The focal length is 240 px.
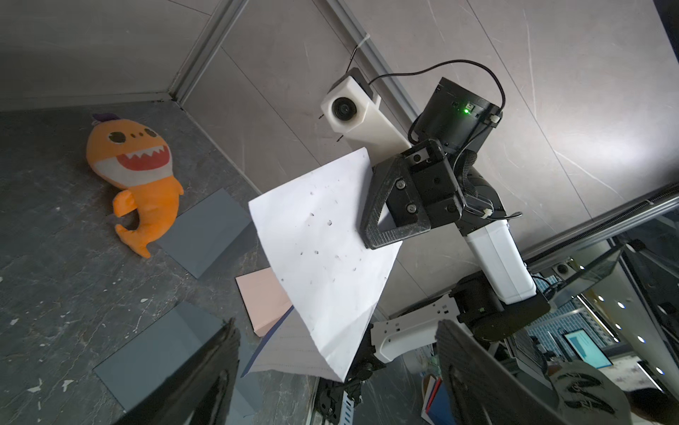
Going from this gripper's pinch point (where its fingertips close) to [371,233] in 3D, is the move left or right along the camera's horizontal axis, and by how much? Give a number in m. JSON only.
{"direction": "right", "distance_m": 0.022}

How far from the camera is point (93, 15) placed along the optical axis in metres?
0.398

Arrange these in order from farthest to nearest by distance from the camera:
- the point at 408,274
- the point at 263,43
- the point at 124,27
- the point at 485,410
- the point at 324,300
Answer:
the point at 408,274, the point at 263,43, the point at 124,27, the point at 324,300, the point at 485,410

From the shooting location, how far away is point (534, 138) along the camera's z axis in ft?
1.938

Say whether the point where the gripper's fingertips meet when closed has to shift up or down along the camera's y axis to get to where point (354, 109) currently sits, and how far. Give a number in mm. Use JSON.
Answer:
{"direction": "up", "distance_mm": 121}

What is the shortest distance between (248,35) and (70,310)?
0.647m

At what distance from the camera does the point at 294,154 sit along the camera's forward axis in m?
0.741

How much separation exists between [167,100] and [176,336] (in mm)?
610

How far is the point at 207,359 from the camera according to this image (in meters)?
0.075

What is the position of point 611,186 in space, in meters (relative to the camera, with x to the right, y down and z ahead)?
(0.689, -0.038, 0.597)

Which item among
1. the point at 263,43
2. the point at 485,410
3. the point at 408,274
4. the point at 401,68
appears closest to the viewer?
the point at 485,410

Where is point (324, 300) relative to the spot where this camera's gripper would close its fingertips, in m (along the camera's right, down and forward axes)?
(-0.007, -0.003, 0.027)

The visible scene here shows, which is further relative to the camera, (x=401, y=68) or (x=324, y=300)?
(x=401, y=68)

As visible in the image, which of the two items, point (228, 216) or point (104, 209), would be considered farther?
point (228, 216)

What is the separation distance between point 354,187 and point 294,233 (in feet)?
0.208

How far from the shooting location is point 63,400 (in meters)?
0.270

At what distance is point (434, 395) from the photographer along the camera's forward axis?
742 mm

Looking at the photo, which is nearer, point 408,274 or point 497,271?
point 497,271

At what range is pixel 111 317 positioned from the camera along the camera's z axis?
33.6cm

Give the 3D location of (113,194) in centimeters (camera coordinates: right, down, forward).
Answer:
(-40.1, -1.4, 42.2)

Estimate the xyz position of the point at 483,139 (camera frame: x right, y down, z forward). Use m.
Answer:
(0.157, -0.064, 0.257)

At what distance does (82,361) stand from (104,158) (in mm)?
273

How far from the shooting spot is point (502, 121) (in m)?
0.592

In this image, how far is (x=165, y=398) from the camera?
0.061 m

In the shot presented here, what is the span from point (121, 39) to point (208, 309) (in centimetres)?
52.0

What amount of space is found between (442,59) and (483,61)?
9.2 cm

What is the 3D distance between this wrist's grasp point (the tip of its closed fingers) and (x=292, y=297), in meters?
0.028
